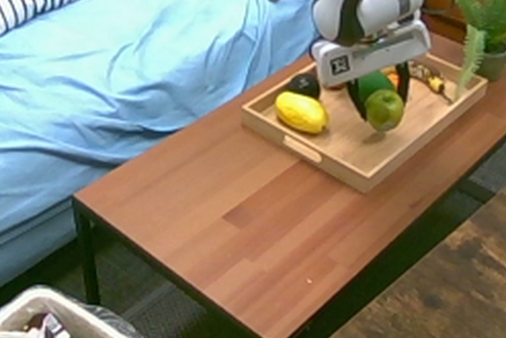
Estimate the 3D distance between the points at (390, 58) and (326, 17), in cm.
23.4
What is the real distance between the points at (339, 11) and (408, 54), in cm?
26.3
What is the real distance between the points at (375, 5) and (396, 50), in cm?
21.0
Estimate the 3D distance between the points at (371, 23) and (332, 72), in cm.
20.1
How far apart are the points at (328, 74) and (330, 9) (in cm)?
21.4
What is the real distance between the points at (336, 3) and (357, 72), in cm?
24.2
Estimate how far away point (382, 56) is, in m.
1.39
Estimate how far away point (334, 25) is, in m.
1.20
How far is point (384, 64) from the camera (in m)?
1.40
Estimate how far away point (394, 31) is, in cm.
136.3
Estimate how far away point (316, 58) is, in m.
1.39
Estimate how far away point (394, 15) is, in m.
1.23
